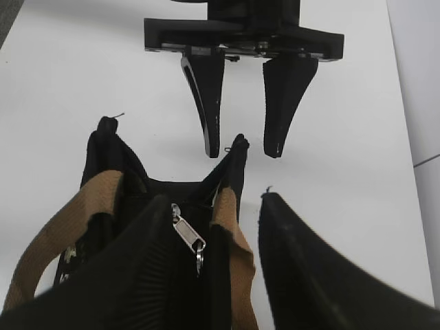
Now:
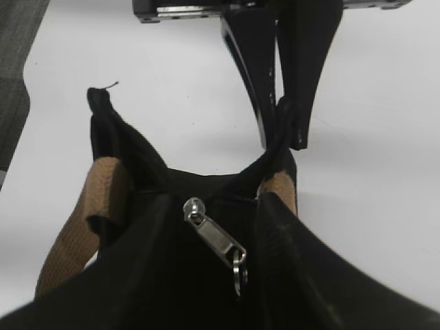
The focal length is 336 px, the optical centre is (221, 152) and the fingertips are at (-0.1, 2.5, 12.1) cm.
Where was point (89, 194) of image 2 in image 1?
[98, 197]
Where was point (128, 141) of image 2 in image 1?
[126, 159]
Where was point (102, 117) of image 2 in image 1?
[107, 139]
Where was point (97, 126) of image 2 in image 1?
[96, 143]
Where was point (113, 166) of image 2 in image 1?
[118, 177]
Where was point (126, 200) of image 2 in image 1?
[121, 202]
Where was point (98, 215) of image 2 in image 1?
[106, 212]
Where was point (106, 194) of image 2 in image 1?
[112, 197]
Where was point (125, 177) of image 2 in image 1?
[121, 185]
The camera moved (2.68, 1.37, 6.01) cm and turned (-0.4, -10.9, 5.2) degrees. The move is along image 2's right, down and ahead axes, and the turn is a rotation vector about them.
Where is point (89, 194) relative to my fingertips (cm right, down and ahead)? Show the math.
Same point in image 1: (98, 197)
Lens distortion: small
Without the rotation = (98, 197) rotated by (0.4, 10.9, -5.2) degrees = (171, 200)
Parallax in x = 171 − 89 = 82 px
Pixels from centre = 171 − 221 = -50 px
Depth = (focal length × move right − pixels from centre × move ahead) ÷ parallax = (336 × 2.68 − (-50) × 6.01) ÷ 82 = (900.48 − (-300.5)) ÷ 82 = 1200.98 ÷ 82 = 14.6 cm
Right of the camera = (x − centre x) × depth ÷ focal length = (89 − 221) × 14.6 ÷ 336 = -5.7 cm
Down from the camera = (y − centre y) × depth ÷ focal length = (194 − 152) × 14.6 ÷ 336 = 1.8 cm
Offset = (right, down, depth) − fingertips = (-5.7, 1.8, 14.6) − (-0.1, 2.5, 12.1) = (-5.6, -0.7, 2.5) cm
Between the fingers? no
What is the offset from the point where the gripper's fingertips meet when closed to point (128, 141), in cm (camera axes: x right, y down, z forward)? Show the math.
Same point in image 1: (126, 159)
Lens distortion: small
Without the rotation = (126, 159) rotated by (0.4, 10.9, -5.2) degrees = (193, 162)
Parallax in x = 193 − 128 = 65 px
Pixels from centre = 193 − 221 = -28 px
Depth = (focal length × move right − pixels from centre × move ahead) ÷ parallax = (336 × 2.68 − (-28) × 6.01) ÷ 65 = (900.48 − (-168.28)) ÷ 65 = 1068.76 ÷ 65 = 16.4 cm
Right of the camera = (x − centre x) × depth ÷ focal length = (128 − 221) × 16.4 ÷ 336 = -4.5 cm
Down from the camera = (y − centre y) × depth ÷ focal length = (141 − 152) × 16.4 ÷ 336 = -0.5 cm
Offset = (right, down, depth) − fingertips = (-4.5, -0.5, 16.4) − (-0.1, 2.5, 12.1) = (-4.4, -3.0, 4.3) cm
Between the fingers? no
